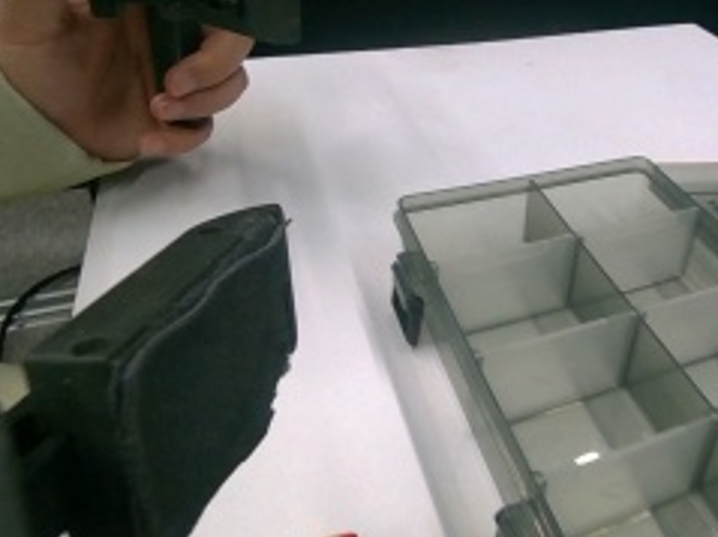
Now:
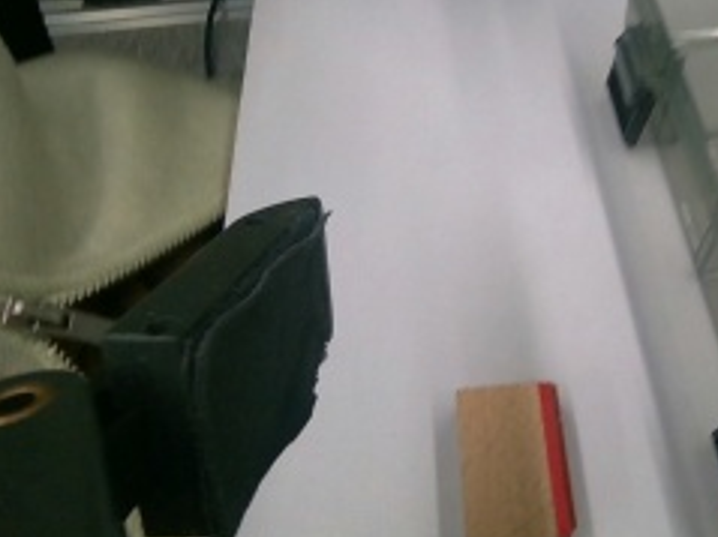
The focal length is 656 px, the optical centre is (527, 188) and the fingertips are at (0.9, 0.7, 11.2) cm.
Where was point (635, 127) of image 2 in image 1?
[413, 328]
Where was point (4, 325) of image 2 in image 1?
out of view
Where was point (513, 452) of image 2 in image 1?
out of view
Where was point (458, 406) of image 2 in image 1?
out of view
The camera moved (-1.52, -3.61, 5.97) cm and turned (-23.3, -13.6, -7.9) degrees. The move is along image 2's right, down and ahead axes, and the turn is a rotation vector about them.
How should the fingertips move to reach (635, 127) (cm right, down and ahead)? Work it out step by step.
Same point in image 1: (413, 328)
Lens distortion: small
Corrected for the turn = (413, 328) rotated by (23.3, 13.6, 7.9) degrees = (572, 51)
Shift in y = 51 - 127 = -76 px
Pixels from centre = 51 - 188 = -137 px
Depth = (focal length * move down - pixels from centre * move ahead) / shift = (656 * (-3.61) - (-137) * 5.97) / (-76) = (-2368.16 - (-817.89)) / (-76) = -1550.27 / (-76) = 20.4 cm
Right of the camera = (x - centre x) * depth / focal length = (635 - 527) * 20.4 / 656 = 3.4 cm
Down from the camera = (y - centre y) * depth / focal length = (127 - 188) * 20.4 / 656 = -1.9 cm
From the fingertips = (right, down, depth) - fingertips = (3.4, -1.9, 20.4) - (0.9, 0.7, 11.2) = (2.5, -2.6, 9.2) cm
Between the fingers? no
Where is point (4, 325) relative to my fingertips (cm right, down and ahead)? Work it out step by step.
Same point in image 1: out of view, so can't triangulate
Depth ≈ 16.8 cm
Right of the camera ≈ -13.6 cm
Down from the camera ≈ 3.6 cm
From the fingertips = (right, down, depth) - fingertips = (-13.6, 3.6, 16.8) - (0.9, 0.7, 11.2) = (-14.5, 2.9, 5.6) cm
Between the fingers? no
